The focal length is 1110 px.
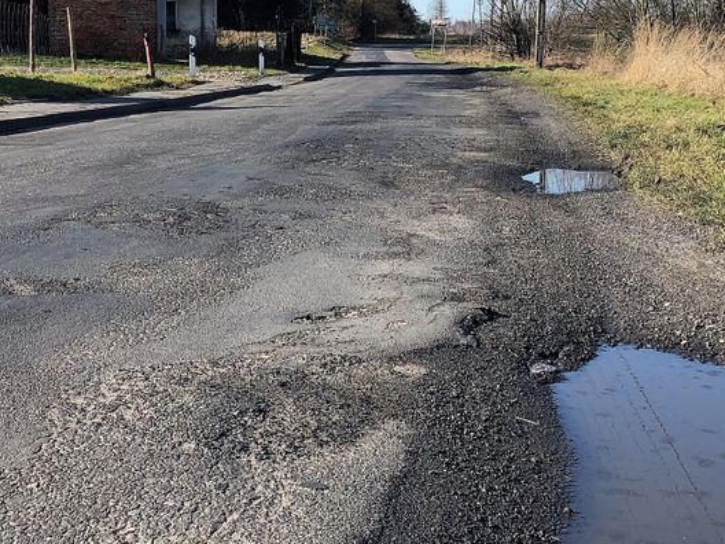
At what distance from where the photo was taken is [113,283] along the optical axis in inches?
236

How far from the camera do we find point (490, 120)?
18161 millimetres

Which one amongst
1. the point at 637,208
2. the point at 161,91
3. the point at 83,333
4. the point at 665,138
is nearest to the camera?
the point at 83,333

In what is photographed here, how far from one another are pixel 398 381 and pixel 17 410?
1521mm

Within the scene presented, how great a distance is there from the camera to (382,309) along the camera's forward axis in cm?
568

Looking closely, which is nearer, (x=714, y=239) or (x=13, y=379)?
(x=13, y=379)

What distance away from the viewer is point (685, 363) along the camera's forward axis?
5.14 meters

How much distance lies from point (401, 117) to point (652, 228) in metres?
10.2

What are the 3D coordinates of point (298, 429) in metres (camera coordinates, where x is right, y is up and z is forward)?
(-0.23, -0.56, 3.97)

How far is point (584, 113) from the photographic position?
19222mm

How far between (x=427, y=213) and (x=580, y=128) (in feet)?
28.1

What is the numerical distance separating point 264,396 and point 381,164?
753cm

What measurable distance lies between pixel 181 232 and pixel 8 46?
1102 inches

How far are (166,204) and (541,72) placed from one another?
2995 cm

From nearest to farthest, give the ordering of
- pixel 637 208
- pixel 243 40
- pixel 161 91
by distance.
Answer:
pixel 637 208 < pixel 161 91 < pixel 243 40

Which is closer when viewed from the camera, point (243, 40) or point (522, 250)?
point (522, 250)

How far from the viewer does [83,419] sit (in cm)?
396

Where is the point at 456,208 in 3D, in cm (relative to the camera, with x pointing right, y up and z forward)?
(75, 52, 900)

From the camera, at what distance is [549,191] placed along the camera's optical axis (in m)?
10.2

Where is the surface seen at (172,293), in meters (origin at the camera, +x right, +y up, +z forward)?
(-1.01, -0.11, 5.83)

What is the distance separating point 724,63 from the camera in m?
21.3

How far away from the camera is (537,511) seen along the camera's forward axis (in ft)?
11.3

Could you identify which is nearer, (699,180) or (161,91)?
(699,180)
